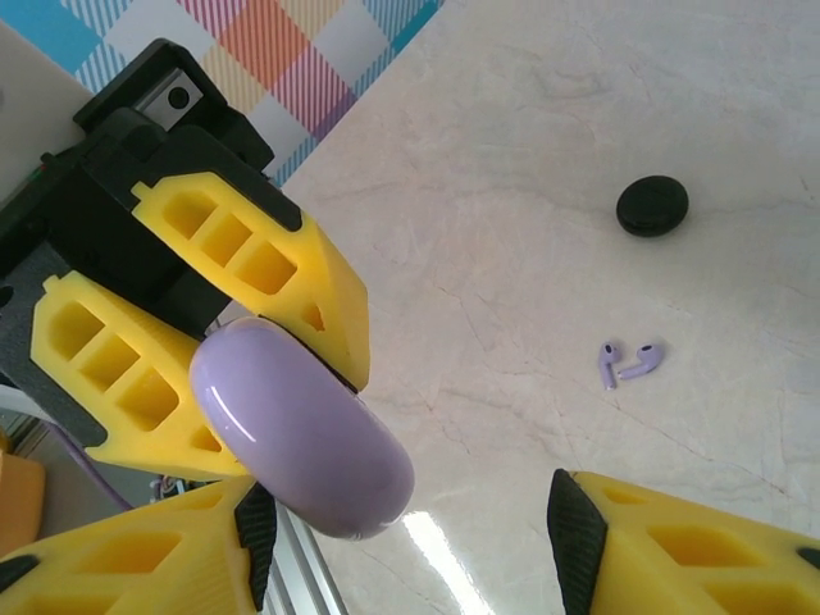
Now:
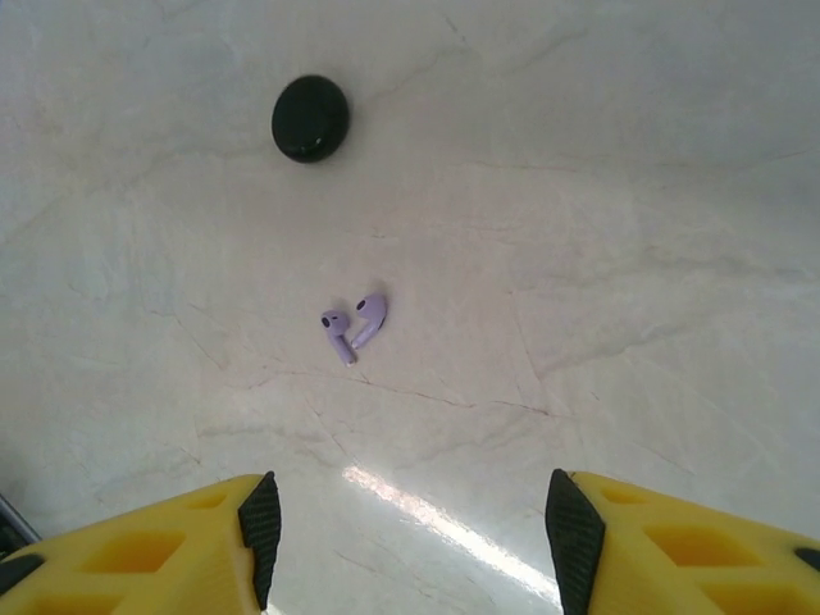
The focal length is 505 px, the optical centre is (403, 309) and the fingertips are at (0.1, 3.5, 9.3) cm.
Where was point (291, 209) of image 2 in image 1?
[601, 261]
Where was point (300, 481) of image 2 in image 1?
[520, 457]
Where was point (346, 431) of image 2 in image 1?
[581, 436]
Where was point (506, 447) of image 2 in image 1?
[731, 503]
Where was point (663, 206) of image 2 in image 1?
out of view
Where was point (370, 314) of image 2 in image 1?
[647, 359]
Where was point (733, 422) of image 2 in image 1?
out of view
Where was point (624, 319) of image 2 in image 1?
out of view
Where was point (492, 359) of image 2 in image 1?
[745, 432]
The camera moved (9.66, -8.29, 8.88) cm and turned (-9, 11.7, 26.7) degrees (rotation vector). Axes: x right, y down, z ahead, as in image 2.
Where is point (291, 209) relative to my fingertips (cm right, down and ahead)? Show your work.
Same point in image 1: (601, 261)
Lens distortion: small
Corrected for the turn = (601, 261) rotated by (9, -11.7, -26.7) degrees = (439, 125)
Parallax in x = 439 - 291 = 148 px
Pixels from centre = 439 - 403 = 36 px
Depth = (focal length * move right - pixels from centre * move ahead) / parallax = (505 * 9.66 - 36 * 8.88) / 148 = (4878.3 - 319.68) / 148 = 4558.62 / 148 = 30.8 cm
Right of the camera = (x - centre x) * depth / focal length = (291 - 403) * 30.8 / 505 = -6.8 cm
Down from the camera = (y - centre y) * depth / focal length = (209 - 309) * 30.8 / 505 = -6.1 cm
From the fingertips = (right, down, depth) - fingertips = (-6.8, -6.1, 30.8) - (0.1, 3.5, 9.3) = (-6.9, -9.6, 21.5) cm
Between the fingers? no
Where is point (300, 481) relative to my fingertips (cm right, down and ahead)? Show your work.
Same point in image 1: (520, 457)
Lens distortion: small
Corrected for the turn = (520, 457) rotated by (9, -11.7, -26.7) degrees = (449, 332)
Parallax in x = 449 - 300 = 149 px
Pixels from centre = 449 - 403 = 46 px
Depth = (focal length * move right - pixels from centre * move ahead) / parallax = (505 * 9.66 - 46 * 8.88) / 149 = (4878.3 - 408.48) / 149 = 4469.82 / 149 = 30.0 cm
Right of the camera = (x - centre x) * depth / focal length = (300 - 403) * 30.0 / 505 = -6.1 cm
Down from the camera = (y - centre y) * depth / focal length = (481 - 309) * 30.0 / 505 = 10.2 cm
From the fingertips = (right, down, depth) - fingertips = (-6.1, 10.2, 30.0) - (0.1, 3.5, 9.3) = (-6.2, 6.7, 20.7) cm
Between the fingers? no
